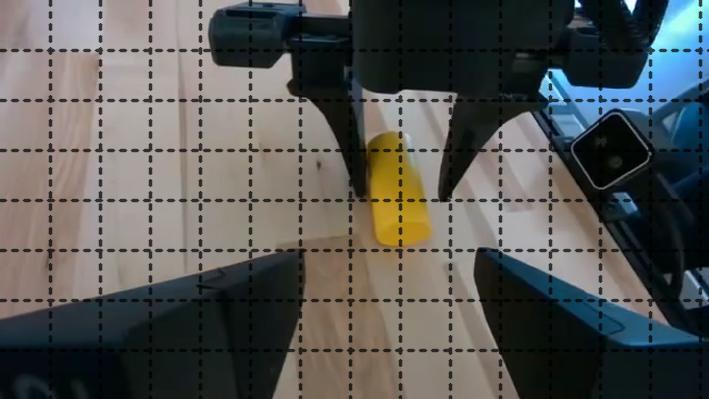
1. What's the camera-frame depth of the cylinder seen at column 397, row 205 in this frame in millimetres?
191 mm.
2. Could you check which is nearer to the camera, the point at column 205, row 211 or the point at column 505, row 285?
The point at column 505, row 285.
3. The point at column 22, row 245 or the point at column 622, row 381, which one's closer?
The point at column 622, row 381.
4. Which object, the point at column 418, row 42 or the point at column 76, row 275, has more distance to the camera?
The point at column 76, row 275.
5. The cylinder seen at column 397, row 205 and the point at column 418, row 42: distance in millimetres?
100 mm.
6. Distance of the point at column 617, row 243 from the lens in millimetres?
255 mm.
